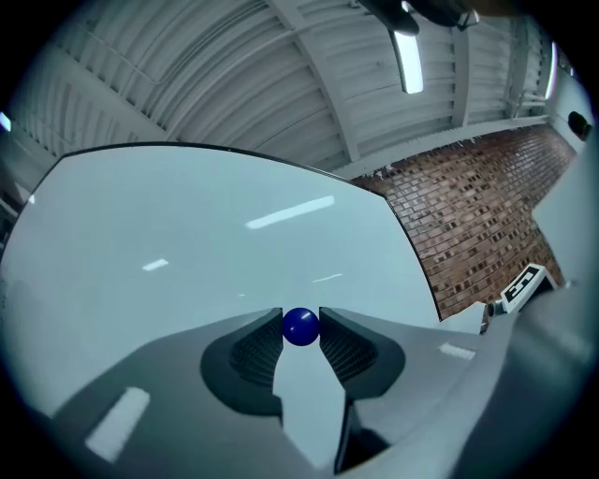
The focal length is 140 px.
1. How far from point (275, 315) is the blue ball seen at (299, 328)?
2.5 cm.
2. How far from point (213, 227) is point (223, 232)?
1.7 cm.
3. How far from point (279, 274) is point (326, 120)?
133.1 cm.
